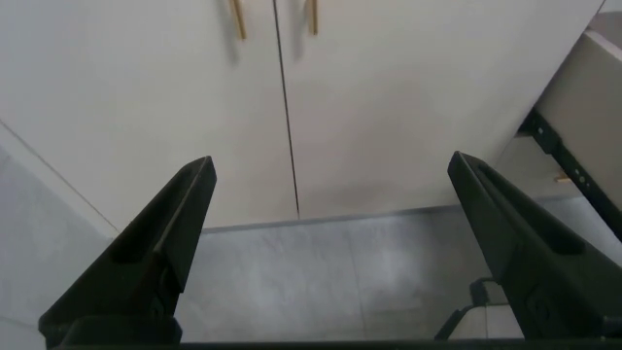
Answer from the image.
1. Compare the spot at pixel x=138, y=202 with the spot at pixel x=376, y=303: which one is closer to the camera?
The spot at pixel x=138, y=202.
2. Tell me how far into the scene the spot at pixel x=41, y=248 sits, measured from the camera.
Approximately 0.522 m.
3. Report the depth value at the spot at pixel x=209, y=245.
Approximately 0.779 m.
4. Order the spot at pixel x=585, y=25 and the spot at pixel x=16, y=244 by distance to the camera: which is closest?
The spot at pixel x=585, y=25.
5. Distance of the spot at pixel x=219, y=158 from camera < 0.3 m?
No.
